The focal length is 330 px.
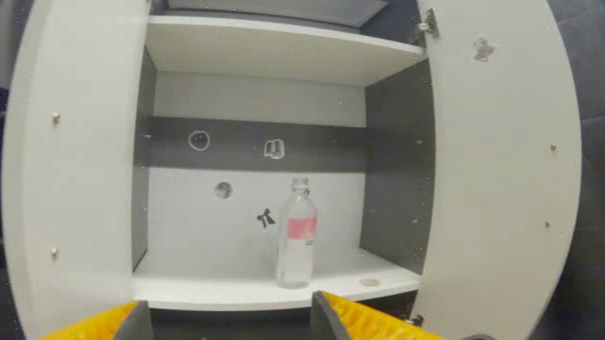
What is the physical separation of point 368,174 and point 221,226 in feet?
1.242

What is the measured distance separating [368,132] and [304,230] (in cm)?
38.6

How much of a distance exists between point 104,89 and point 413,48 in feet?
1.760

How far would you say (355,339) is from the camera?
118 mm

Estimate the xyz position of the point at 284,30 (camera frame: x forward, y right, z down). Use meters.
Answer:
(0.469, -0.018, -0.252)

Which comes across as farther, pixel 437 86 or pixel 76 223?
pixel 437 86

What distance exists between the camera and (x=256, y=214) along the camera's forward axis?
2.357 feet

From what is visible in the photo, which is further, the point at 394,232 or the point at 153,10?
the point at 394,232

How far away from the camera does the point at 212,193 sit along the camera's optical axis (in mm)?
681

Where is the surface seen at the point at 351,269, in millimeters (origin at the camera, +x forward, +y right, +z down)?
(615, 106, 225)

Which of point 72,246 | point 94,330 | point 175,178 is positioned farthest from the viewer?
point 175,178

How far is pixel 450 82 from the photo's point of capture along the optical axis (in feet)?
1.642

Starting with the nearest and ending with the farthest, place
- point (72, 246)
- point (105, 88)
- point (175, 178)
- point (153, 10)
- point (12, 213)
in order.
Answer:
point (12, 213), point (72, 246), point (105, 88), point (153, 10), point (175, 178)

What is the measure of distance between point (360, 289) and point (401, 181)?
0.276 metres

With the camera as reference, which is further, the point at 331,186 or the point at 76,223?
the point at 331,186

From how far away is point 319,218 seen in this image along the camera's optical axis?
772 mm

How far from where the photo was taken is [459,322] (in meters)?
0.401

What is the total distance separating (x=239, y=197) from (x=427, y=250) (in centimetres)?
41.7

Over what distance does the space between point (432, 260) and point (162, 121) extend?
2.049 feet

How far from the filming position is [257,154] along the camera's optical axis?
2.337 ft

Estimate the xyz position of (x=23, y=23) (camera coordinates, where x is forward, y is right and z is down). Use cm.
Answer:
(71.6, -99.0, -61.2)

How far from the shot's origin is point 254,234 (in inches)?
28.32

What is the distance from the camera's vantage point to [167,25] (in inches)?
16.18
